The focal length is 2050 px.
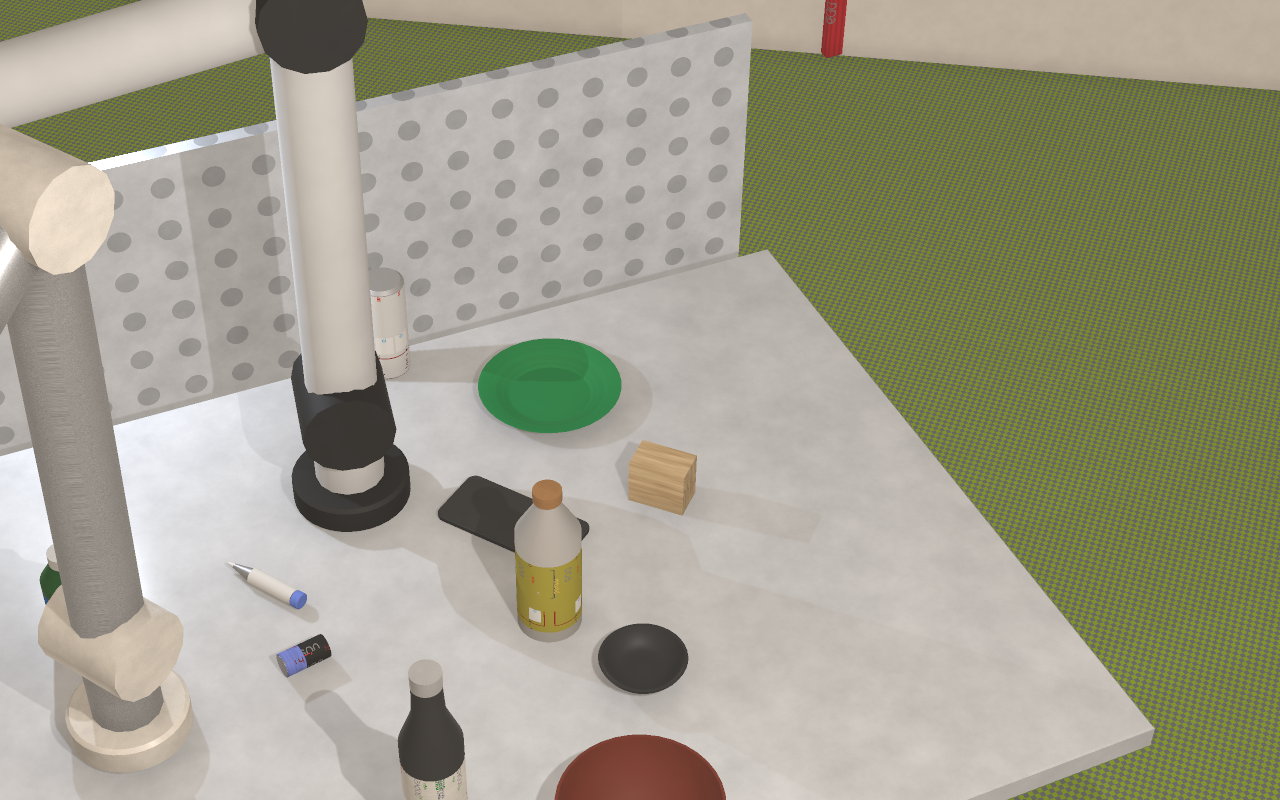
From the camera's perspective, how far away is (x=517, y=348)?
8.070 feet

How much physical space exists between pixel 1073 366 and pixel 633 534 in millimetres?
1832

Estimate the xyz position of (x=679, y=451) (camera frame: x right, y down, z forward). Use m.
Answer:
(0.044, 0.057, 2.271)

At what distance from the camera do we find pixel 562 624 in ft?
6.957

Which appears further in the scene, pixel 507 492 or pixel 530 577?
pixel 507 492

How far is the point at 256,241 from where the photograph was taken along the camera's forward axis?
241.7 centimetres

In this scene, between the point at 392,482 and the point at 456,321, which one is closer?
the point at 392,482

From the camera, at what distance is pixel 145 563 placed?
2.210 m

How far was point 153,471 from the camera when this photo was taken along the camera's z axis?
91.19 inches

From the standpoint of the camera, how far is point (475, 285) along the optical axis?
260.3 centimetres

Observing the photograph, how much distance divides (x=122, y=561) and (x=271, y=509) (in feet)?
1.368

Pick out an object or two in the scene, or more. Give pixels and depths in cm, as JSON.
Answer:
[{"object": "block", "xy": [662, 477], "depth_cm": 225.0}, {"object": "can", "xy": [390, 321], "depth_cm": 237.9}]

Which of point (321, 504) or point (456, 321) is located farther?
point (456, 321)

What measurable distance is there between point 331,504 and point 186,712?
31.0 centimetres

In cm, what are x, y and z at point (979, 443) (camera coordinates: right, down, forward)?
(61.6, 7.9, 371.0)

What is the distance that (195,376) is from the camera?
2505 mm

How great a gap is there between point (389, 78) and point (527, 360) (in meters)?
2.266

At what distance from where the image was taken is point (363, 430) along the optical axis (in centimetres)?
216.6
